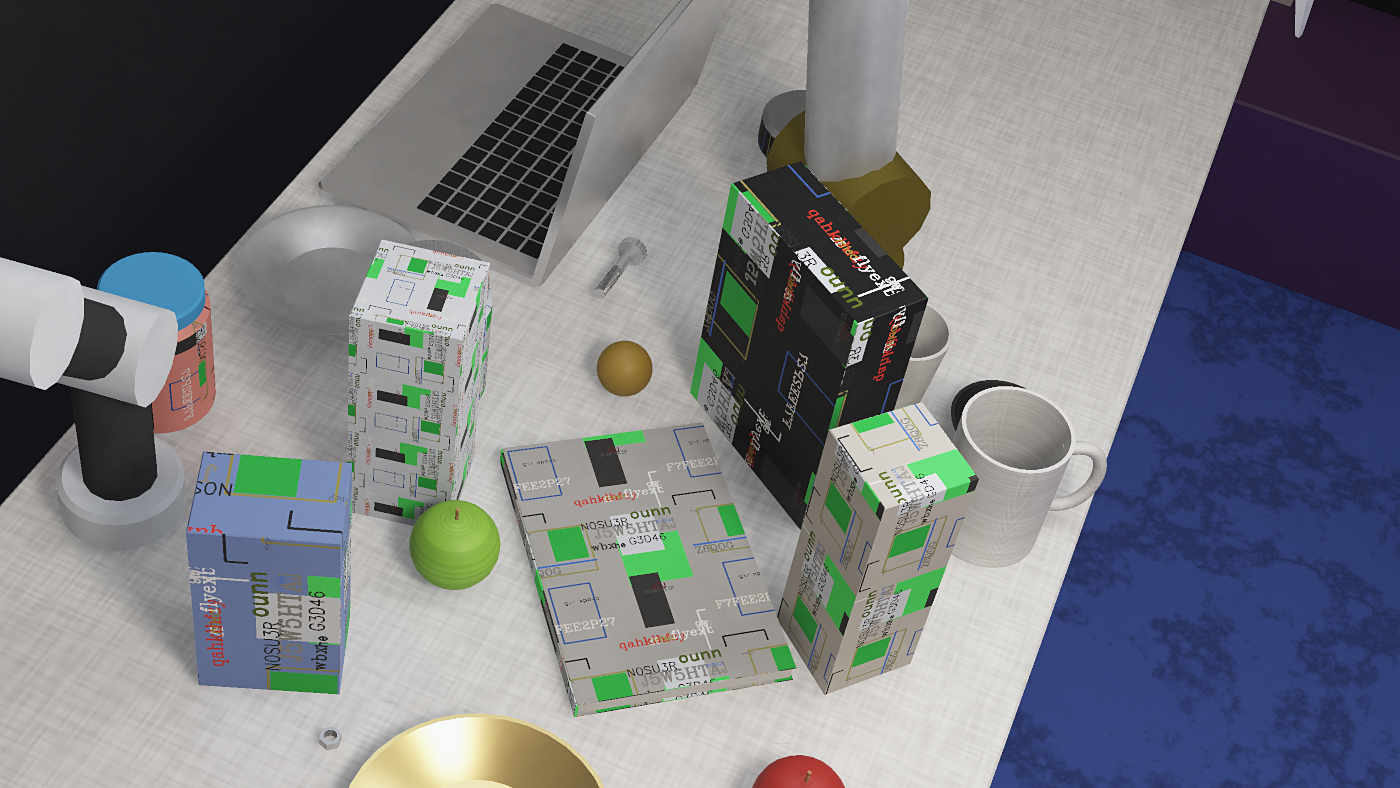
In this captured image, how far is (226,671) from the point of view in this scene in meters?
1.277

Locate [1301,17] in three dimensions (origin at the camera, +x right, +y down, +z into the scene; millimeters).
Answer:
(496, -311, 1625)

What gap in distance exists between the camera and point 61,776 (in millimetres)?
1231

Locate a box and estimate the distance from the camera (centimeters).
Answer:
[270,571], 120.1 centimeters

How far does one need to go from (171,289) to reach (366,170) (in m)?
0.302

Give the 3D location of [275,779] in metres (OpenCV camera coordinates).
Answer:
(-0.269, 0.245, 1.250)

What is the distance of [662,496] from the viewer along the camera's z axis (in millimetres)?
1433

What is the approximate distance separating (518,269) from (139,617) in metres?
0.426

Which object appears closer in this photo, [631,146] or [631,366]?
[631,366]

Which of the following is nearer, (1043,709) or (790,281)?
(790,281)

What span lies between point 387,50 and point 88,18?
0.693 meters

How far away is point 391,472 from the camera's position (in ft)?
4.472

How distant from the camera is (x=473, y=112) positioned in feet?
5.580

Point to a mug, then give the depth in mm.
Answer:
(1010, 492), 1386 mm

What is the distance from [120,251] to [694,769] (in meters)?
0.941

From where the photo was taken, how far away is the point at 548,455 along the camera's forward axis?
1.445 metres

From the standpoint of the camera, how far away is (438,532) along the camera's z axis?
133.3 cm

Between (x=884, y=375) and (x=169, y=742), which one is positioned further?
(x=884, y=375)

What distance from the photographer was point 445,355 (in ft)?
4.166
